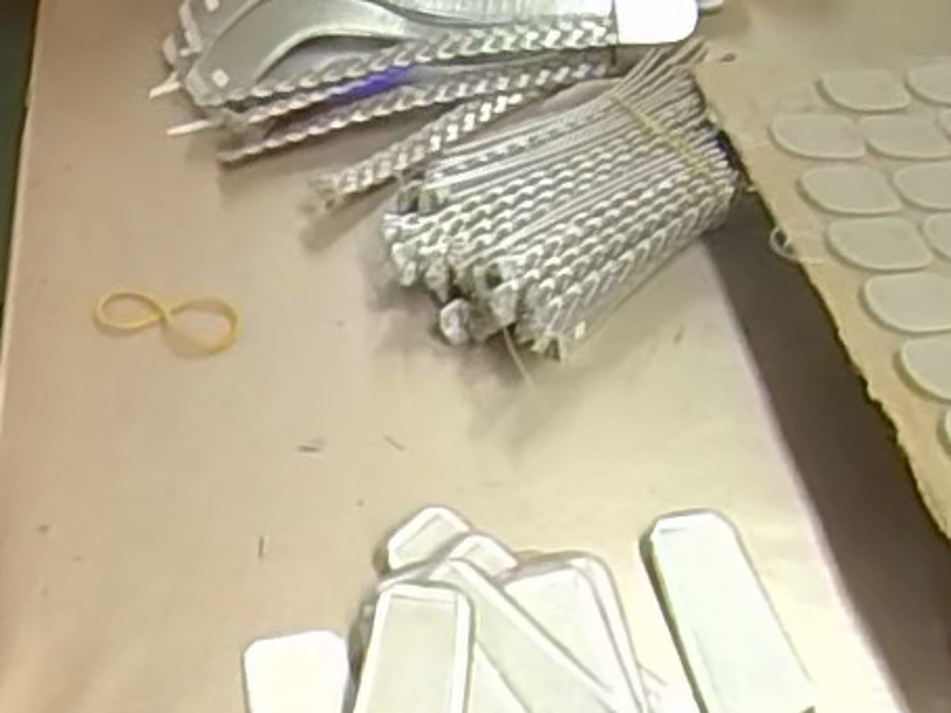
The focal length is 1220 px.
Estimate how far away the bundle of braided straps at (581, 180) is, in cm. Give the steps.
Edges: (399, 284), (718, 131)
True size ≈ 13.2 cm
Apparent size = √((718 - 399)² + (284 - 131)²) = 354 px
Distance from the camera = focal length × true size / apparent size = 1220 × 13.2 / 354 = 45.5 cm
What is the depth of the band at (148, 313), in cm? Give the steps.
Edges: (93, 316), (240, 329)
True size ≈ 5.1 cm
Apparent size = √((240 - 93)² + (329 - 316)²) = 148 px
Distance from the camera = focal length × true size / apparent size = 1220 × 5.1 / 148 = 42.0 cm
